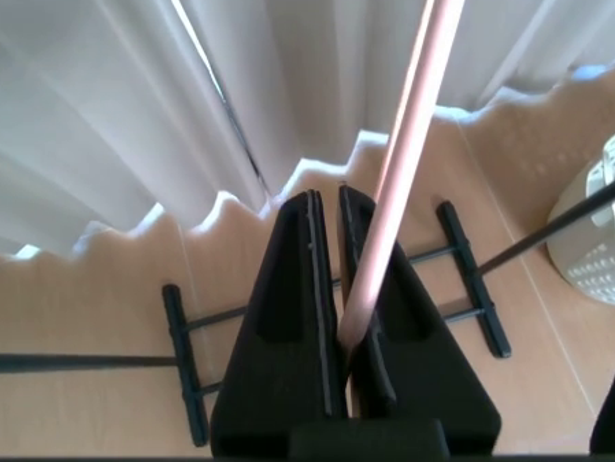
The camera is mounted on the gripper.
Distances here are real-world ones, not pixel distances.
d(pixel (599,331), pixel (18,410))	1462 millimeters
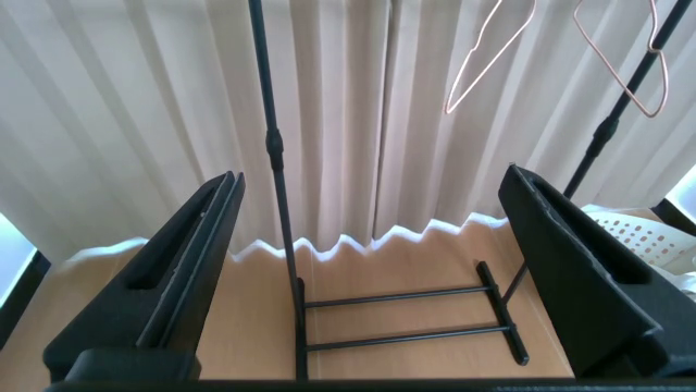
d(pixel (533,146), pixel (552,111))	147 millimeters
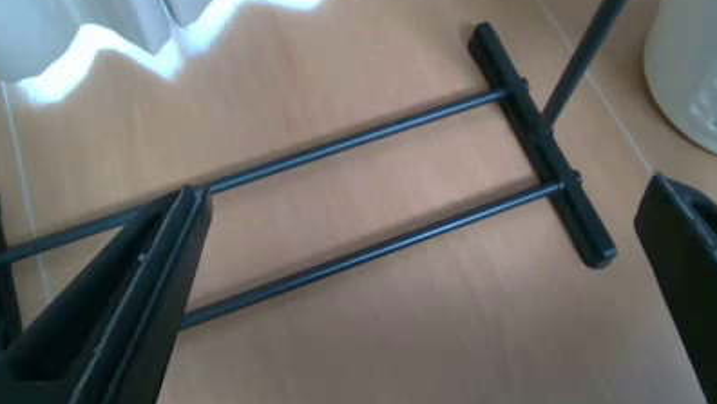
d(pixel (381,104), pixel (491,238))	259 millimeters
